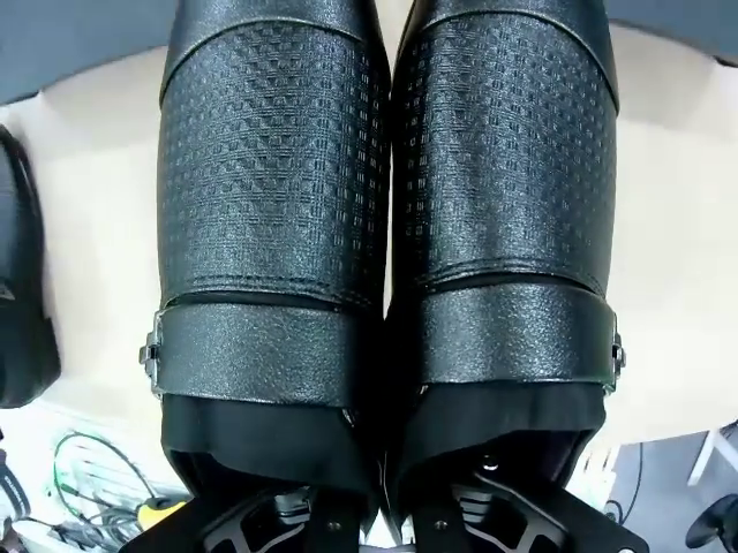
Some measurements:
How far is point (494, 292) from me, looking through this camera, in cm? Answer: 8.6 cm, roughly.
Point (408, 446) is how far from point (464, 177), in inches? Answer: ~2.5 in
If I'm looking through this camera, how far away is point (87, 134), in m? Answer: Depth: 0.284 m.
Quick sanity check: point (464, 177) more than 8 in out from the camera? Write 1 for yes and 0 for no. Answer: 0
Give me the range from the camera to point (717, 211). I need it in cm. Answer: Its depth is about 25.4 cm.
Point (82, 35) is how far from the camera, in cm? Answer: About 20.1 cm.
